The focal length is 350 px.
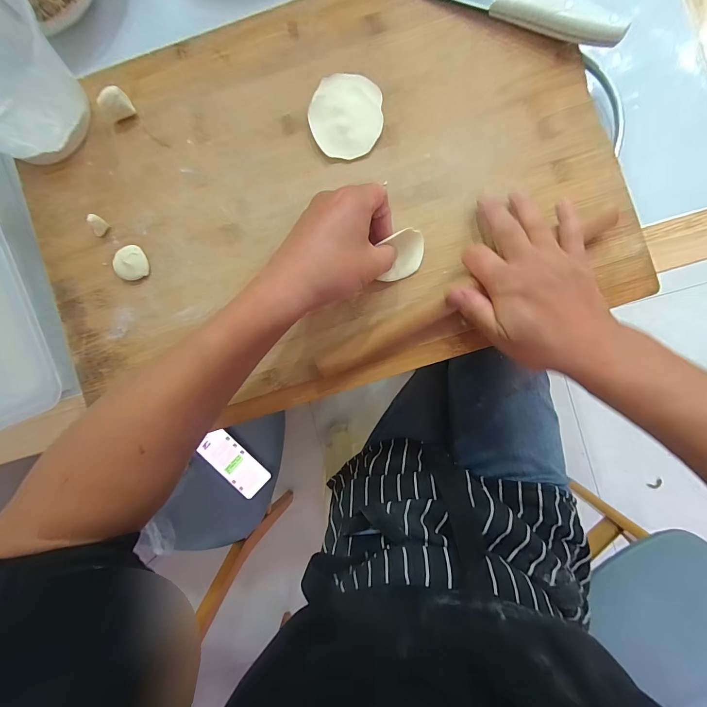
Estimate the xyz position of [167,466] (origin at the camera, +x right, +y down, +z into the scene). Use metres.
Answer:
(-0.133, 0.081, 0.246)

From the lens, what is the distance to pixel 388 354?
32.3 centimetres

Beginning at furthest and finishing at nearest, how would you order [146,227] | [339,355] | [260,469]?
[260,469] > [146,227] > [339,355]

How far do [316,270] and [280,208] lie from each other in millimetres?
148

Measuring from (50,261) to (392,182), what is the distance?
366mm

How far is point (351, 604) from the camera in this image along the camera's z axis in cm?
36.1

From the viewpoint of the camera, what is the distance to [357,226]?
25.5cm

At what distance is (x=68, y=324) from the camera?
1.158 ft

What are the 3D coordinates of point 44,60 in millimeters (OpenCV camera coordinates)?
(-278, -264, 310)

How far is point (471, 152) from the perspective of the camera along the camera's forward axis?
339 mm

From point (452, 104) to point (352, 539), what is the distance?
1.687 feet

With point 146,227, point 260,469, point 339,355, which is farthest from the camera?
point 260,469

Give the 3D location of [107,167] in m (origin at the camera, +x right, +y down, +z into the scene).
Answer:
(-0.257, -0.194, 0.360)

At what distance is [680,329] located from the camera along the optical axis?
3.842ft

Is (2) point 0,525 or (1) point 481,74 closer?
(2) point 0,525

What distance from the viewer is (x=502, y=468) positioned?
45.0 cm

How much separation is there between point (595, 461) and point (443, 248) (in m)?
1.065

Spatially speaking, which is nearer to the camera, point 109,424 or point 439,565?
point 109,424

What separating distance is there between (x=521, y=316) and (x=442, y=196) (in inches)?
5.79

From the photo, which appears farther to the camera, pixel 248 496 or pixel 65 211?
pixel 248 496

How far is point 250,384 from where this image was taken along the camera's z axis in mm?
344

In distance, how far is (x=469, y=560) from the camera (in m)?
0.368

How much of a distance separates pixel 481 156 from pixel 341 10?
20.4 centimetres
